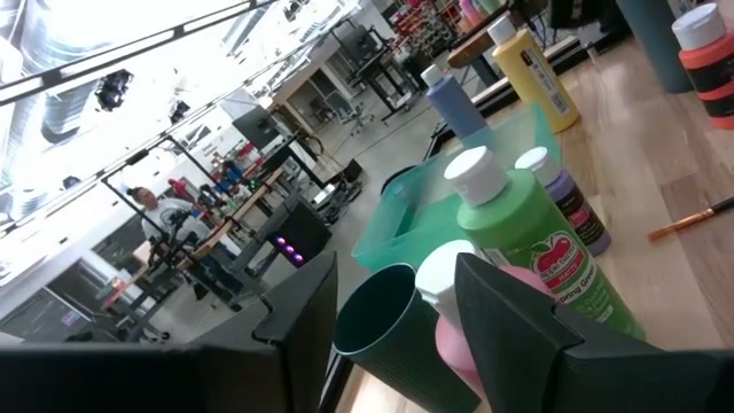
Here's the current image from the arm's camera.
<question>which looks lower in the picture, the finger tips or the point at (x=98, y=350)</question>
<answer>The point at (x=98, y=350)</answer>
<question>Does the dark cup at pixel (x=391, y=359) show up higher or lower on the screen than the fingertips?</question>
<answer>Lower</answer>
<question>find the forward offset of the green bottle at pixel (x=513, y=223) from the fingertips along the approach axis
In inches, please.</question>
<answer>3.0 in</answer>
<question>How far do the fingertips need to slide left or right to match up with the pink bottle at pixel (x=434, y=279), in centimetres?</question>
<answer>1.3 cm right</answer>
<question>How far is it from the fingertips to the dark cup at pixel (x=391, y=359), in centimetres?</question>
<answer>14.9 cm</answer>
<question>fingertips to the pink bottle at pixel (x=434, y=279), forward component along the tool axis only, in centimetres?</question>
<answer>1.9 cm</answer>
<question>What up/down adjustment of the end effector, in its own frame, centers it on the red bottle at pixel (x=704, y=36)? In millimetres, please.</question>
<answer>84 mm up</answer>
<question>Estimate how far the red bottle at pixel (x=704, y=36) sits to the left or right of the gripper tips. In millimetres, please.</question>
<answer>241 mm right</answer>
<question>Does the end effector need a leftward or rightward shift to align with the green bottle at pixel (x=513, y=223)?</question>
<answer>Right</answer>
